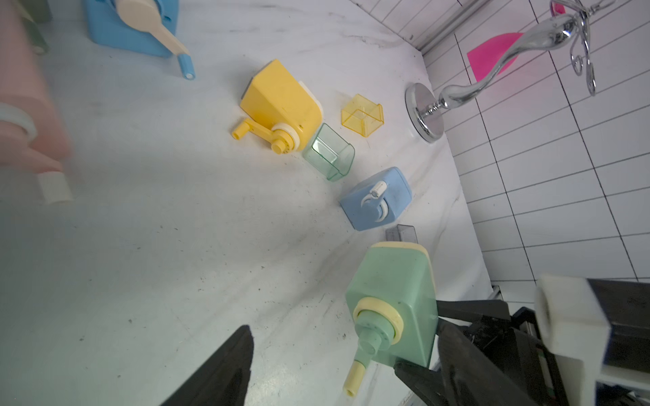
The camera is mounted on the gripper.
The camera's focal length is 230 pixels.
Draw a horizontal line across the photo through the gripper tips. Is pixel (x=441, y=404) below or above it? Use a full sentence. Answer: Pixel (x=441, y=404) appears below the gripper tips in the photo.
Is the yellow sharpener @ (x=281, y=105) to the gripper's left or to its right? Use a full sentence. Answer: To grasp the yellow sharpener @ (x=281, y=105), the jaws have to slide left.
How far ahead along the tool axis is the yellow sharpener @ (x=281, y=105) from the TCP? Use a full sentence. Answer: The approach-axis offset between the TCP and the yellow sharpener @ (x=281, y=105) is 20.6 centimeters.
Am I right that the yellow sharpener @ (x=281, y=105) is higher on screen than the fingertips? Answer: Yes.
